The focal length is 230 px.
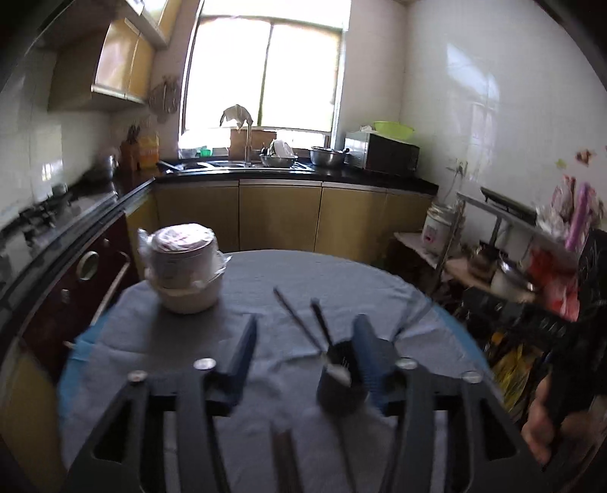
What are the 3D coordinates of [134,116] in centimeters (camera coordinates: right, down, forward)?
(-116.6, -98.9, 104.9)

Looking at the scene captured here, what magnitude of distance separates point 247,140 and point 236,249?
2.357 ft

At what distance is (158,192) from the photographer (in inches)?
36.77

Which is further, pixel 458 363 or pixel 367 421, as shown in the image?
pixel 458 363

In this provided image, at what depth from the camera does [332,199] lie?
1.214m

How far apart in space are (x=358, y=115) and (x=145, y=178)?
60.61 inches

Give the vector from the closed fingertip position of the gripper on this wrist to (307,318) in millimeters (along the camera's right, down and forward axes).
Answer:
(10, 88, 350)

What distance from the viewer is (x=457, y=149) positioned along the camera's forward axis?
112.1cm

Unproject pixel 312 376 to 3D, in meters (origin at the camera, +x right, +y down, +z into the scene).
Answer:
(0.016, 0.195, 0.355)

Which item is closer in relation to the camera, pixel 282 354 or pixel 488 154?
pixel 282 354

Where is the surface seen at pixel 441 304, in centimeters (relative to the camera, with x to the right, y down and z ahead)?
(64.9, 20.9, 94.1)

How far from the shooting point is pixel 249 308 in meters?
0.485

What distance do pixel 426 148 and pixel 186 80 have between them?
178.6cm

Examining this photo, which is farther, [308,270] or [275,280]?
[308,270]

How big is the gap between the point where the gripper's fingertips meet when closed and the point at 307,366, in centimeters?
28.2

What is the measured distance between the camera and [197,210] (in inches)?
41.06

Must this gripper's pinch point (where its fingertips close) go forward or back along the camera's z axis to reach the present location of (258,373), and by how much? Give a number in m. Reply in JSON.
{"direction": "forward", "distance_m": 0.217}

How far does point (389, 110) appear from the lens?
155.0 cm

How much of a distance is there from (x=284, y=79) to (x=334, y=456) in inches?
75.95

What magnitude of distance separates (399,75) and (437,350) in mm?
2089

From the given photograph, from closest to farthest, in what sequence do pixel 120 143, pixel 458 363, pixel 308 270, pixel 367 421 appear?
pixel 367 421 < pixel 458 363 < pixel 308 270 < pixel 120 143

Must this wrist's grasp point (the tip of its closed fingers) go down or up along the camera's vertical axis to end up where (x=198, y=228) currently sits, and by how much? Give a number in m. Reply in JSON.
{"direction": "up", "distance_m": 0.103}

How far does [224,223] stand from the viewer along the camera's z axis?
111.3cm

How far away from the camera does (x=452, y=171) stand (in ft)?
3.957

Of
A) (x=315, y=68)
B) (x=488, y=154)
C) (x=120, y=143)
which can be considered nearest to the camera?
(x=488, y=154)

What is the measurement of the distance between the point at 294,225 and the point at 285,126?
2.808 ft

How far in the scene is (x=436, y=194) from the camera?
1373mm
